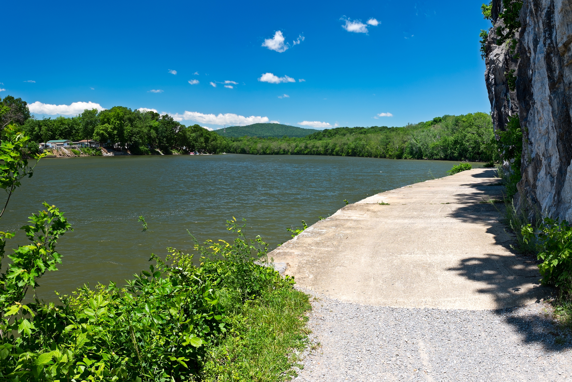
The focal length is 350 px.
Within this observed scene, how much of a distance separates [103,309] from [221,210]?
1459cm

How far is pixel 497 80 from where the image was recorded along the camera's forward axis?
17.7m

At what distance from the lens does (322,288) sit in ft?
19.0

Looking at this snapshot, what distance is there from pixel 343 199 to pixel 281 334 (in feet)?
56.5

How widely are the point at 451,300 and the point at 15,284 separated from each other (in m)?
5.27

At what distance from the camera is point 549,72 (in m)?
6.16

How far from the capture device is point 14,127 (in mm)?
2975

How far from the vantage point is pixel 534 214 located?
7383 mm

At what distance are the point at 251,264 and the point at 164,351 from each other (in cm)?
232

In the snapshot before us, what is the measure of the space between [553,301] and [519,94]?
6.39 m

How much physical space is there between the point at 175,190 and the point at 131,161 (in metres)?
52.8

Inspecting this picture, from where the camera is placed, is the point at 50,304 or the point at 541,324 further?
the point at 541,324

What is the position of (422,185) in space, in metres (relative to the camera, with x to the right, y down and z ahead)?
(7.80, -0.32, 19.97)

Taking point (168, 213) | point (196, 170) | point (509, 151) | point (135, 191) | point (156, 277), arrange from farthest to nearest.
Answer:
1. point (196, 170)
2. point (135, 191)
3. point (168, 213)
4. point (509, 151)
5. point (156, 277)

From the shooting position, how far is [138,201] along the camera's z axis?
802 inches

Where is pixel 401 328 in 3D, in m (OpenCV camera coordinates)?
(1.46, 1.73, 4.40)

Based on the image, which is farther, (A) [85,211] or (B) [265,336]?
(A) [85,211]

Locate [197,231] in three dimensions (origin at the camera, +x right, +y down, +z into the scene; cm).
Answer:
(-330, 150, 1309)

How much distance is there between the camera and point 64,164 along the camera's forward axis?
189 feet

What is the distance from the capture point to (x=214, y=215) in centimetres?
1603

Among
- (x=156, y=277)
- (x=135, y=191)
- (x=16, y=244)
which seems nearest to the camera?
(x=156, y=277)

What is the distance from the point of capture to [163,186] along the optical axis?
1117 inches

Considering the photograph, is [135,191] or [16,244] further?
[135,191]
